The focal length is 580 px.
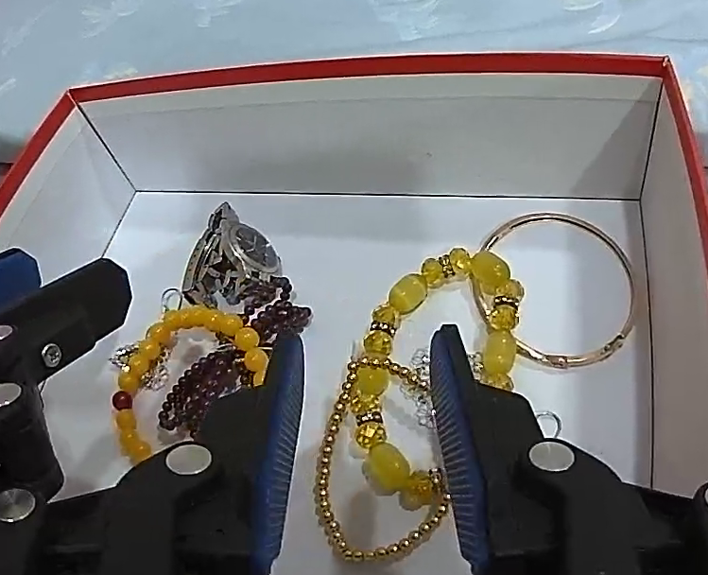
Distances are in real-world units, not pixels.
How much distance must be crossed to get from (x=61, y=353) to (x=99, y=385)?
0.10 m

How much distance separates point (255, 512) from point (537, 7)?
22.3 centimetres

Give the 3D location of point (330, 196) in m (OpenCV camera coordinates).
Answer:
(-0.009, -0.036, 0.232)

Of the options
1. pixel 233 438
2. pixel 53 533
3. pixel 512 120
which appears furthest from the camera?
pixel 512 120

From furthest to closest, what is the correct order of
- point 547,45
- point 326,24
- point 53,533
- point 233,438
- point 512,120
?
point 326,24 → point 547,45 → point 512,120 → point 233,438 → point 53,533

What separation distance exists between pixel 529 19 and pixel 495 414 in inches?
7.24

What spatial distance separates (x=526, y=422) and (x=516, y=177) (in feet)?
0.42

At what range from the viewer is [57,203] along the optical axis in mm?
217

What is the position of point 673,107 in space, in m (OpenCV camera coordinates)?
(0.091, -0.048, 0.143)

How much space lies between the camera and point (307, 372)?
19.3 cm

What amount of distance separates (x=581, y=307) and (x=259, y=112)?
0.432 feet

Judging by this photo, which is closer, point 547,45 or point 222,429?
point 222,429

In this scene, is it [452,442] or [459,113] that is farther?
[459,113]

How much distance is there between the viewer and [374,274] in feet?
0.68

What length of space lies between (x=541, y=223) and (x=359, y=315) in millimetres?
73

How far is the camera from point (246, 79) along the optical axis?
193 millimetres

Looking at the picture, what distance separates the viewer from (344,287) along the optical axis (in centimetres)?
20.8

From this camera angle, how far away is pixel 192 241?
237 millimetres

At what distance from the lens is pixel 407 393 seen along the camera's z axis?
0.593 ft

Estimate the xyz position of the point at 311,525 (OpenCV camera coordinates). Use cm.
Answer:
(-1.3, 7.2, 16.6)

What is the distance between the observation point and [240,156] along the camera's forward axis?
8.87 inches

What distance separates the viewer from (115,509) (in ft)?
0.23

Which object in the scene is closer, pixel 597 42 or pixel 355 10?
pixel 597 42
